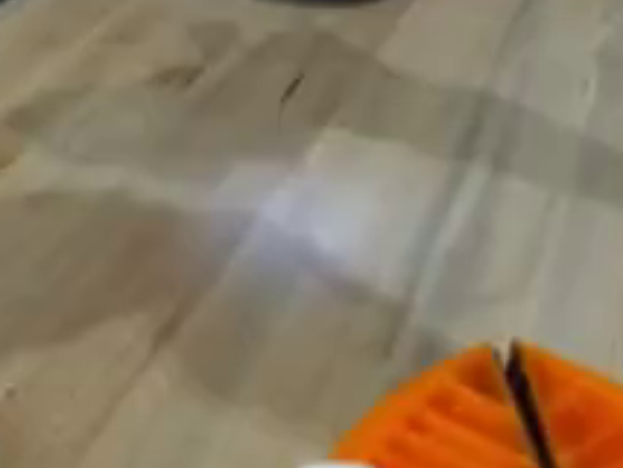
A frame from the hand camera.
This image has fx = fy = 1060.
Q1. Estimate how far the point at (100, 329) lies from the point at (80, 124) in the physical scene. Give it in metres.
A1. Roughly 0.191m.

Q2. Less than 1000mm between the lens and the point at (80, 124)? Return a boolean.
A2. True

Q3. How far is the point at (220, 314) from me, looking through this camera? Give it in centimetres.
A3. Roughly 47.3cm.

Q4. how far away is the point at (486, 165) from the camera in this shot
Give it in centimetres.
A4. Roughly 62.0cm.

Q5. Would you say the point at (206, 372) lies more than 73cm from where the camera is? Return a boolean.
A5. False

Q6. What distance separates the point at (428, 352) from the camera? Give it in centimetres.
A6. Roughly 46.5cm.

